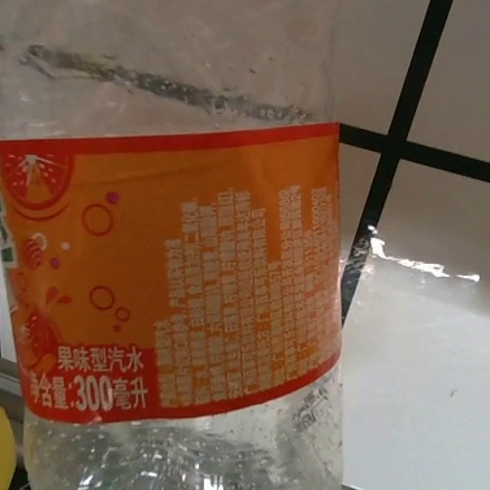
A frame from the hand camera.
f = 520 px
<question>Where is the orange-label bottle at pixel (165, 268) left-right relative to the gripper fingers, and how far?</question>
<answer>left by 13 millimeters</answer>
